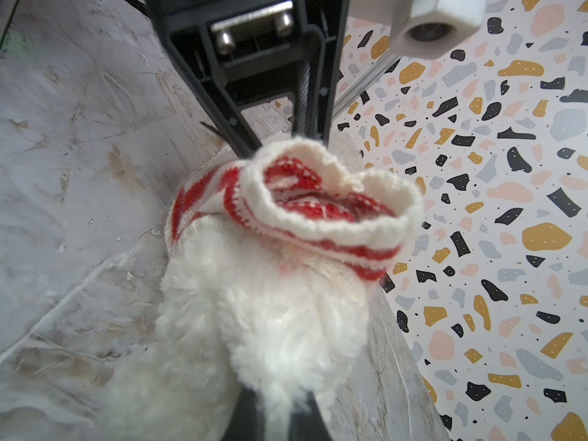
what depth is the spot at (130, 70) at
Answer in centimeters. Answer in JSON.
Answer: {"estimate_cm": 33.3}
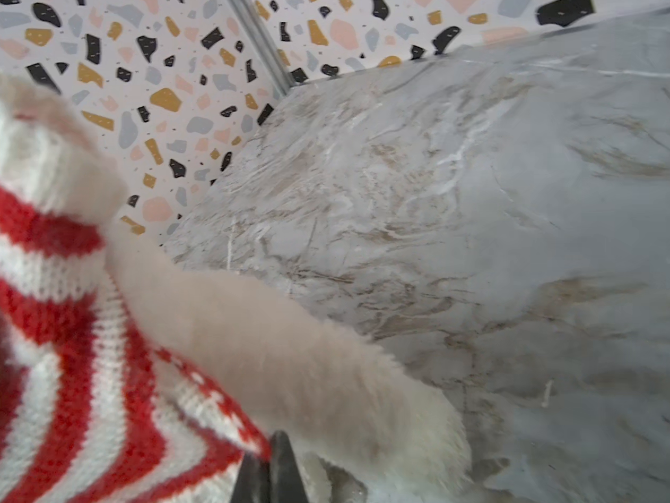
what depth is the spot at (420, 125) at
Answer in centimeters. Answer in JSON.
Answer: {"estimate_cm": 49.6}
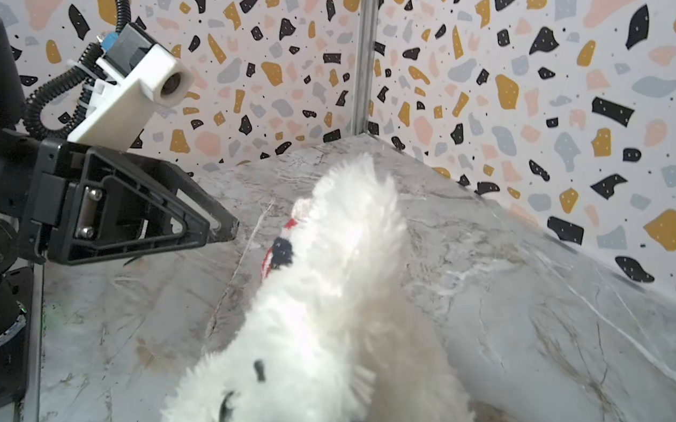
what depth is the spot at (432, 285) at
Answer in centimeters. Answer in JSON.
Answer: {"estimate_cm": 51.9}
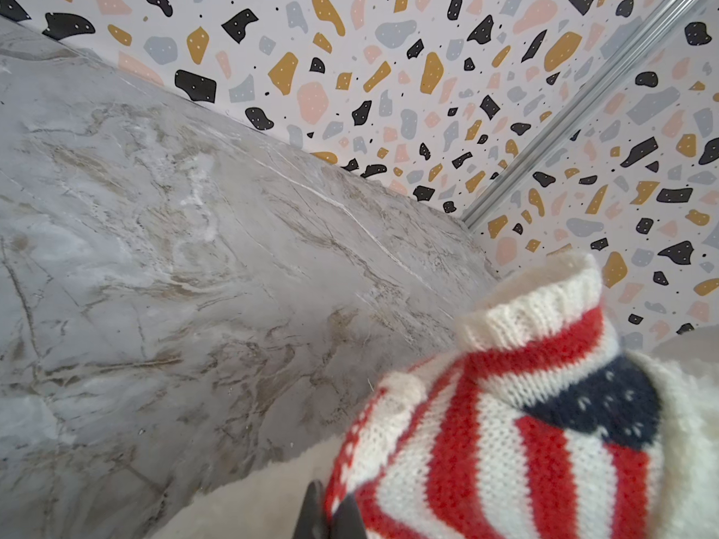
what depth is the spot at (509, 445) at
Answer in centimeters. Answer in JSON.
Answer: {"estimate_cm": 10.8}
